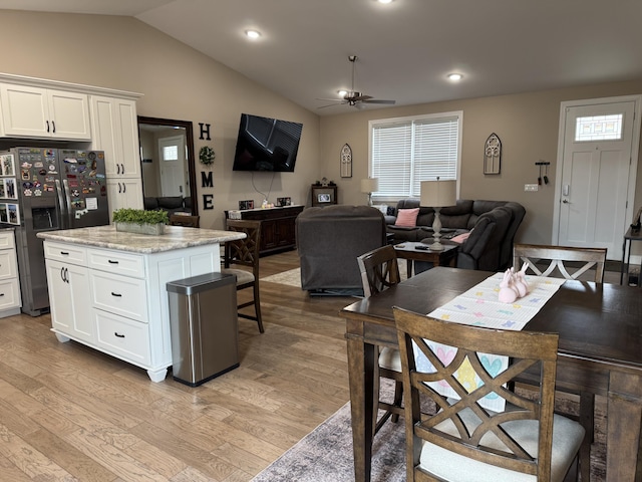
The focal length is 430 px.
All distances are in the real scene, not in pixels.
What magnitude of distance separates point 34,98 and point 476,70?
5.62 m

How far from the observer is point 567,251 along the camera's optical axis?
2352 millimetres

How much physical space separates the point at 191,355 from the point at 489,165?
6.27 meters

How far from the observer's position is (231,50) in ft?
21.5

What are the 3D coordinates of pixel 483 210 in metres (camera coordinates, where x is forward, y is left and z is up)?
(7.17, -2.68, 0.51)

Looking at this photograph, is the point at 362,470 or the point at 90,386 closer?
the point at 362,470

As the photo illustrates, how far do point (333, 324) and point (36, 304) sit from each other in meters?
3.04

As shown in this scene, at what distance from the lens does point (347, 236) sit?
15.3 feet

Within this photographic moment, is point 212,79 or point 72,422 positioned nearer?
point 72,422

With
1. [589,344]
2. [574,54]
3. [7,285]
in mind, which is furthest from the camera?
[574,54]

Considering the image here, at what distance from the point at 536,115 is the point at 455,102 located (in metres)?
1.36

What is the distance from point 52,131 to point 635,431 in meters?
5.32

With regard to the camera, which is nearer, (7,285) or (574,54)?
(7,285)

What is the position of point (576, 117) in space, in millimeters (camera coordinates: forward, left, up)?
(6641, -3917, 1886)

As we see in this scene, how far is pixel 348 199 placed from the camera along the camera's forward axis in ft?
30.0

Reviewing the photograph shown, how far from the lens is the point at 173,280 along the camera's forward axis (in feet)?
9.53

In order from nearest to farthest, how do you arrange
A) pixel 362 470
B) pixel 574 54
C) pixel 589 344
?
pixel 589 344 < pixel 362 470 < pixel 574 54

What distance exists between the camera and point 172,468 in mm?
2049

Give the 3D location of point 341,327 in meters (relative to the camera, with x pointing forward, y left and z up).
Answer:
(3.92, -0.19, -0.79)

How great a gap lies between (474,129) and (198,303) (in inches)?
248

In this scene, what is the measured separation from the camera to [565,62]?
227 inches

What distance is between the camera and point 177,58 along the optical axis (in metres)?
6.43

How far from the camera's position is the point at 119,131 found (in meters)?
5.23
